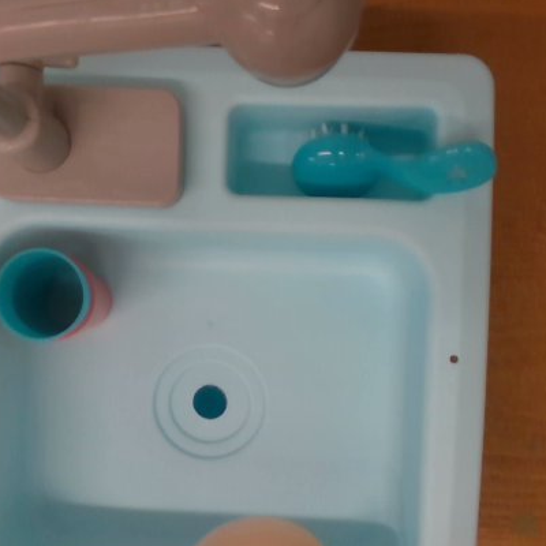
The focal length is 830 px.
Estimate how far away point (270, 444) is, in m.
0.437
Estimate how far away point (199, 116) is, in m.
0.368
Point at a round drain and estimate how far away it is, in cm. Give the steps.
Location: (209, 391)
Edges: (154, 401), (264, 401)
Size in the image = 264 - 154 = 110 px
Physical size ≈ 5.8 cm
Depth = focal length * physical size / size in the image = 830 * 5.8 / 110 = 43.8 cm
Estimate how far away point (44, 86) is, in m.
0.353
